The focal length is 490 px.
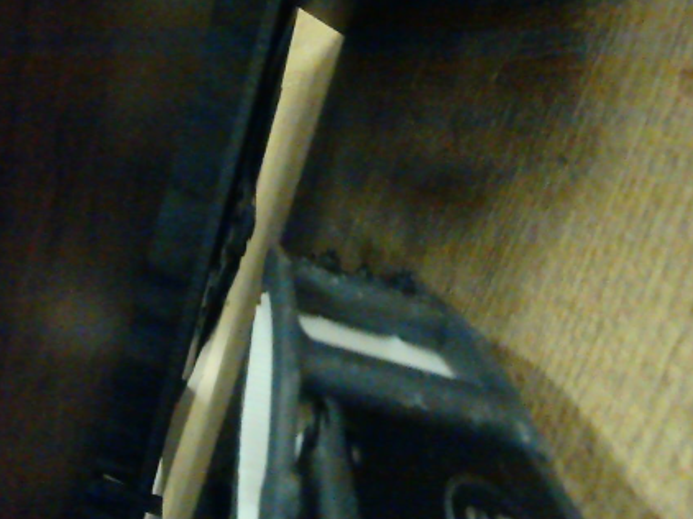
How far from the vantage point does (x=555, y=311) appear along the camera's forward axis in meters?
0.114

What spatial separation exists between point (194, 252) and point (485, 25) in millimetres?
430

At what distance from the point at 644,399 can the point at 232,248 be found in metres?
0.451

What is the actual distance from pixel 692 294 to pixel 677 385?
0.55 inches

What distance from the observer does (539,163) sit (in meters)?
0.126

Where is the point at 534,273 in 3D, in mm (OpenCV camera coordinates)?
(40, 2, 121)

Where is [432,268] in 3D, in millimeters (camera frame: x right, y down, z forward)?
(25, 2, 158)

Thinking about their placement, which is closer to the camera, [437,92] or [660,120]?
[660,120]

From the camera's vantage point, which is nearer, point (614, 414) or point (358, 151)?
point (614, 414)

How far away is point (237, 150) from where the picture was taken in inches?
20.50

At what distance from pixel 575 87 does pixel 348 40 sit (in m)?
0.226

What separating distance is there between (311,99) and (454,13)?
0.645 feet

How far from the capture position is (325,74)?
0.345 m

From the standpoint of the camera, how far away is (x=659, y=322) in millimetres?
94

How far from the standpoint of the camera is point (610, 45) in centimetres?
11.4

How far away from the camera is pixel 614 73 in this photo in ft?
0.367

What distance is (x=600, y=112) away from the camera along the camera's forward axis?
11.3 centimetres

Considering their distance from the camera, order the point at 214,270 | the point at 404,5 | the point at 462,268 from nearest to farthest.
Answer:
the point at 462,268 < the point at 404,5 < the point at 214,270

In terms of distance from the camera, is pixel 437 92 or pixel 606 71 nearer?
pixel 606 71

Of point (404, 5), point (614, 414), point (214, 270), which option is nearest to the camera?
point (614, 414)

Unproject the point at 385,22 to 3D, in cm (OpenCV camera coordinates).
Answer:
(2.1, -12.7, 25.5)

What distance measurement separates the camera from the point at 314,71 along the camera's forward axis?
0.388 m

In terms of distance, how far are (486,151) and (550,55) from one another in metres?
0.029
